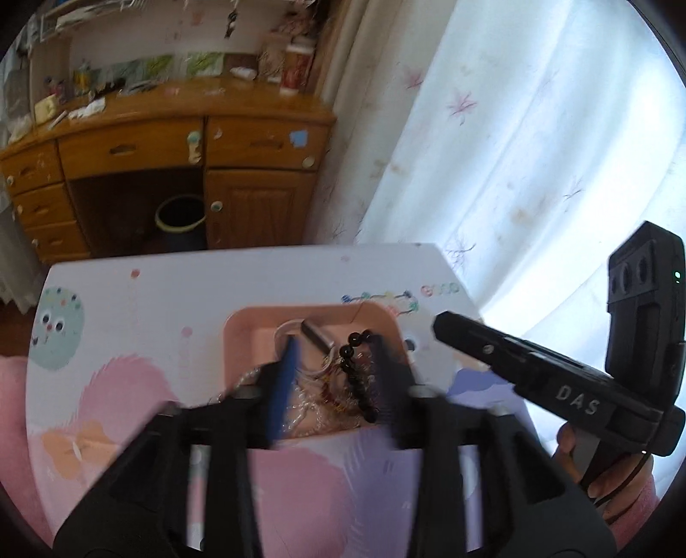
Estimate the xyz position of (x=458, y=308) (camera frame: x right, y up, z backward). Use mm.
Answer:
(195, -62, -389)

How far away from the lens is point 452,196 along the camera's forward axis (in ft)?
1.45

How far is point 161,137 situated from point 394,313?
27.10 inches

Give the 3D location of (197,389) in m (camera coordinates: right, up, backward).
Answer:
(-0.137, -0.119, -0.215)

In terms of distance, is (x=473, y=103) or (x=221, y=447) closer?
(x=221, y=447)

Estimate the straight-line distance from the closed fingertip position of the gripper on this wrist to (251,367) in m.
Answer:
0.16

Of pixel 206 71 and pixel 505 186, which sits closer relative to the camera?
pixel 505 186

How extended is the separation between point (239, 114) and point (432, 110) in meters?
0.47

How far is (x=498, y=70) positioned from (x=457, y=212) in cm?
27.6

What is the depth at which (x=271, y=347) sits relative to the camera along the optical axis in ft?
0.88

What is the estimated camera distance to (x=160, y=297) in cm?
26.3

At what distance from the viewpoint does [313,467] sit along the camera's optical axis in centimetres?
19.8

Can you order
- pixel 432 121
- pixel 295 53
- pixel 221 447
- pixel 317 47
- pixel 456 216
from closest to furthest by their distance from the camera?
pixel 221 447
pixel 432 121
pixel 456 216
pixel 295 53
pixel 317 47

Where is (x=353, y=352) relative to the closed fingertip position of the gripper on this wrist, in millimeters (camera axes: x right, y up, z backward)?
(19, -52, -138)

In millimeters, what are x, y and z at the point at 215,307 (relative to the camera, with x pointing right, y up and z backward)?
(-140, -44, -280)

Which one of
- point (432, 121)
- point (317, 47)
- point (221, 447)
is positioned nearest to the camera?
point (221, 447)

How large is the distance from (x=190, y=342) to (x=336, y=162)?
59.9 centimetres

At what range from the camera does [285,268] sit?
345 mm

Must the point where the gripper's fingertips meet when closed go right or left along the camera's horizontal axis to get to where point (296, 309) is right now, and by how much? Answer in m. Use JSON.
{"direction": "left", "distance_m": 0.040}

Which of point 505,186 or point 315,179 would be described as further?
point 315,179

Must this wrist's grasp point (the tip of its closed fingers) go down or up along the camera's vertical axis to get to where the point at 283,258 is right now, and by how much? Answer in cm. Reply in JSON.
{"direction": "up", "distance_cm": 5.0}

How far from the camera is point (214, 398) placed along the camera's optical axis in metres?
0.21

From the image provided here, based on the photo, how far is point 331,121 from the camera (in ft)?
2.11

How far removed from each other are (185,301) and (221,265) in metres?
0.07

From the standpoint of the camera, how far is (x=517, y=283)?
0.33 m

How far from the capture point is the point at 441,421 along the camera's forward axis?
0.201ft

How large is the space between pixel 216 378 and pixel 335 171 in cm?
61.2
